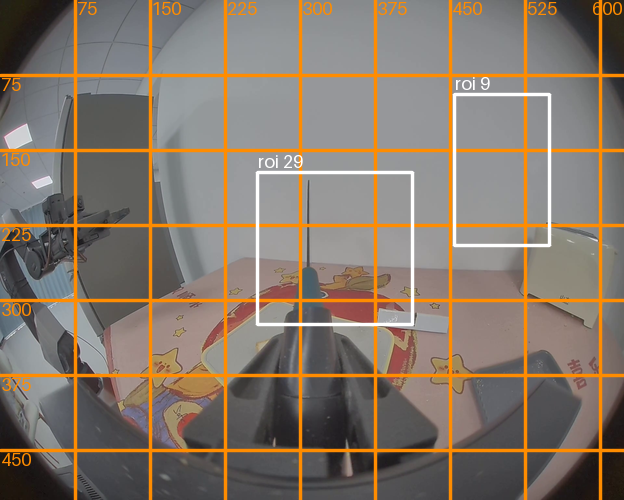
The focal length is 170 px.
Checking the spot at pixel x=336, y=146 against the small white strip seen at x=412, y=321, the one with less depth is the small white strip seen at x=412, y=321.
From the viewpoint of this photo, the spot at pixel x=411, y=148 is 35 cm away.
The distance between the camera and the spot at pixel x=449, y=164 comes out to 32 cm.
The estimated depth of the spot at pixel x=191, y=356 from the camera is 22 cm.
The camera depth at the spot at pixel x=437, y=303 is 28 cm.
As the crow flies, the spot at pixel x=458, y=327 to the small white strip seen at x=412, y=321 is 9 cm.
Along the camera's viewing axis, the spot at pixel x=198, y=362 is 21 cm out.
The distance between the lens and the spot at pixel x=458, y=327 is 21 cm.
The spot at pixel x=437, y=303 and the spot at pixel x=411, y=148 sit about 37 cm from each other.
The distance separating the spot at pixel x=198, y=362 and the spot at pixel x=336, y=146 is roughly 58 cm.
